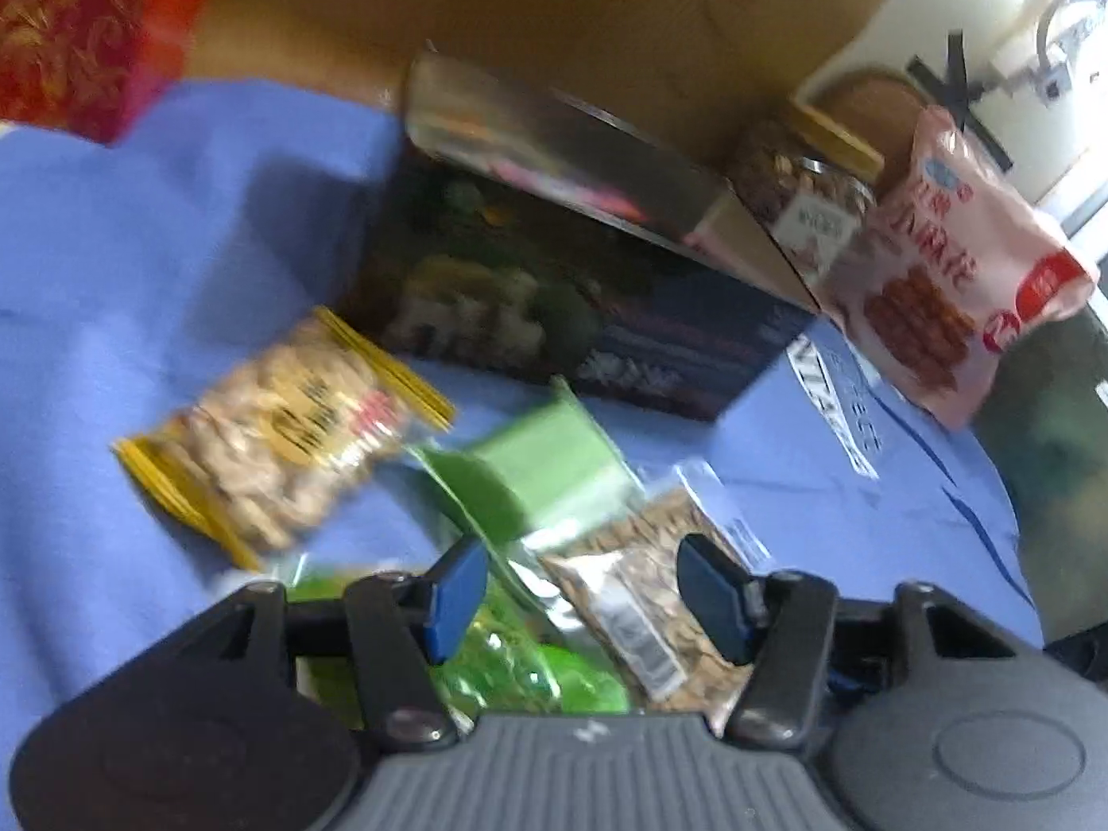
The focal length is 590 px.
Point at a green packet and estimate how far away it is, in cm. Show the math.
Pixel: (544, 468)
Edges: (506, 425), (567, 544)
Size in pixels = √((567 - 506)² + (544 - 425)²) = 134 px
True size ≈ 4.6 cm
Distance from the camera = focal length · true size / size in pixels = 590 · 4.6 / 134 = 20.3 cm
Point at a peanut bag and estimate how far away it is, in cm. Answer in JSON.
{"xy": [282, 436], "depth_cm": 15.0}
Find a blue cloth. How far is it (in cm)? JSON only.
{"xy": [99, 309], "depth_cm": 14.4}
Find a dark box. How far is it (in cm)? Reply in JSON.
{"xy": [568, 309], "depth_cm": 22.1}
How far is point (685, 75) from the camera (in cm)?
37.0
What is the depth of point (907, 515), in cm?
35.9
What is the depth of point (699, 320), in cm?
24.1
